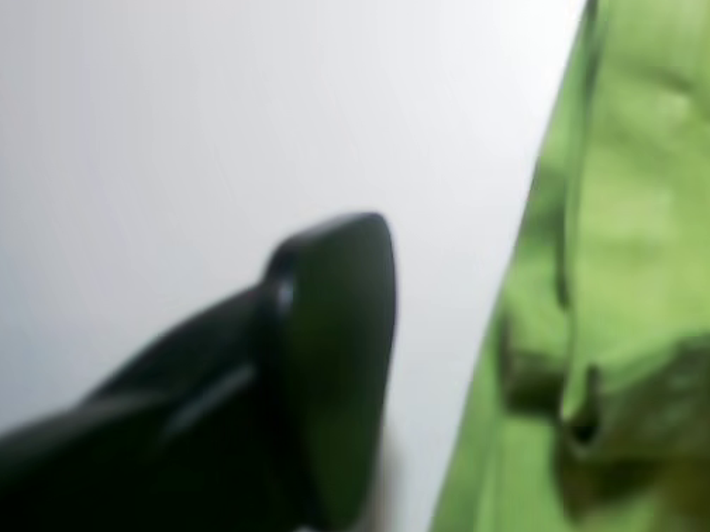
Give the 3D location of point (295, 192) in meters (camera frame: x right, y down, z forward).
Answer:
(-0.012, -0.016, 0.186)

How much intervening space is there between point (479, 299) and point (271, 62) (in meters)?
0.08

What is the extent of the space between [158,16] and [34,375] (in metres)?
0.09

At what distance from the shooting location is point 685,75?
129 mm

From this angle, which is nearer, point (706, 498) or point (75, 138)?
point (706, 498)

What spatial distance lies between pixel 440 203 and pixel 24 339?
0.10 metres

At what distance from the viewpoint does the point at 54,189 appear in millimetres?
209

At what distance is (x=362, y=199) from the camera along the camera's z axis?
0.18m

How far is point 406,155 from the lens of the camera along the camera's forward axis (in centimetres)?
18.1

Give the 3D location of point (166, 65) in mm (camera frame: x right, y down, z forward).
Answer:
(-43, -48, 209)

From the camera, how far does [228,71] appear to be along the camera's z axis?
202 millimetres

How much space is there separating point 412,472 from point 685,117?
0.294 feet

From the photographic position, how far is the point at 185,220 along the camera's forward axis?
19.5 cm

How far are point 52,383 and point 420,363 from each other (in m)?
0.08

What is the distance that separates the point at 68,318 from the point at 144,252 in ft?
0.07

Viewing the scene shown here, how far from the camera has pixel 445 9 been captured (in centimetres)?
18.9

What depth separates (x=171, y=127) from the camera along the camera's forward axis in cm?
20.3

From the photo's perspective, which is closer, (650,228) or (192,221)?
(650,228)

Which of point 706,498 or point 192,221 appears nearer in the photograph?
point 706,498

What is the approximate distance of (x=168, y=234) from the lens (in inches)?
7.69

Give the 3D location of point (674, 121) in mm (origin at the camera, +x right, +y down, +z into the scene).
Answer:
(56, -27, 130)
